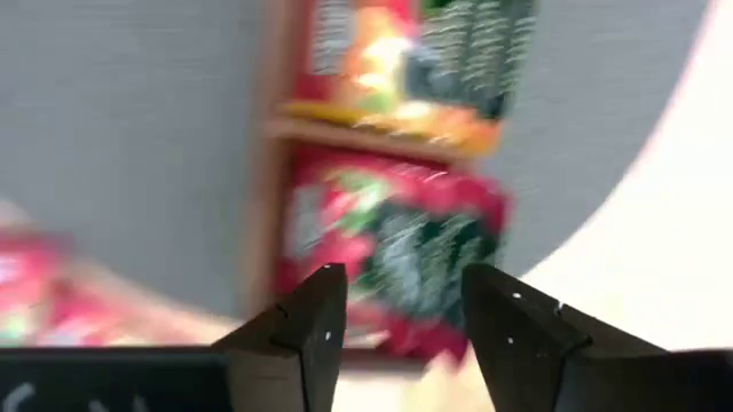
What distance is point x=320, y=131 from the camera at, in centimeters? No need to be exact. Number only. 14
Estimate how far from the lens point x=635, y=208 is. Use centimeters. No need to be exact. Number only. 22
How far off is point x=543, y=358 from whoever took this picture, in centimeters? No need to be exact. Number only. 6
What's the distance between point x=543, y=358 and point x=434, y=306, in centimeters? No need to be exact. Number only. 8
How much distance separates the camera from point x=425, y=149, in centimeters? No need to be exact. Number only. 14
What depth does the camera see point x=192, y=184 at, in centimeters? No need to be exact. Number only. 18
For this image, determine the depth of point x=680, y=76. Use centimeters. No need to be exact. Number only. 20
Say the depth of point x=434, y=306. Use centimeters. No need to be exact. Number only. 15
